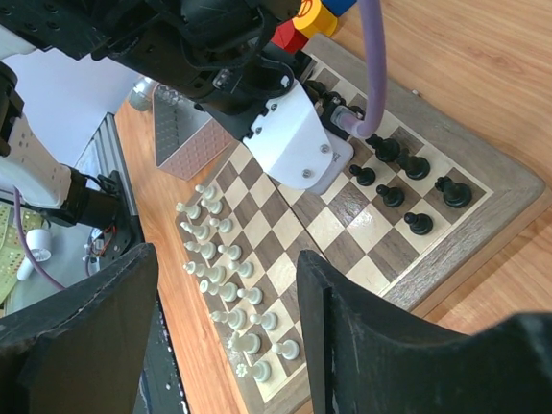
Estimate depth: the point at (231, 3). Answer in a sentence.
The point at (231, 3) is at a depth of 8.0 in.
Estimate depth: the point at (244, 317). Answer in a sentence.
The point at (244, 317) is at a depth of 15.4 in.
Estimate depth: the point at (224, 255). Answer in a sentence.
The point at (224, 255) is at a depth of 17.4 in.
Estimate depth: the point at (48, 137). Answer in a sentence.
The point at (48, 137) is at a depth of 34.9 in.
Estimate depth: the point at (272, 157). Answer in a sentence.
The point at (272, 157) is at a depth of 10.9 in.
Estimate depth: the point at (118, 219). Answer in a sentence.
The point at (118, 219) is at a depth of 27.1 in.
